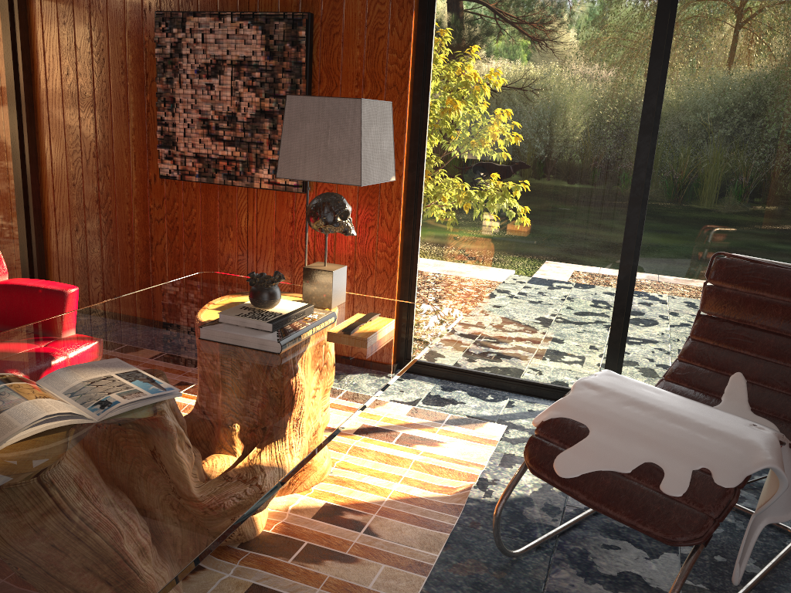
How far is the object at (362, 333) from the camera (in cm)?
218.8
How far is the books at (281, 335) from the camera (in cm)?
217.7
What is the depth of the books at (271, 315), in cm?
217.7
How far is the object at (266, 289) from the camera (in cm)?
217.3
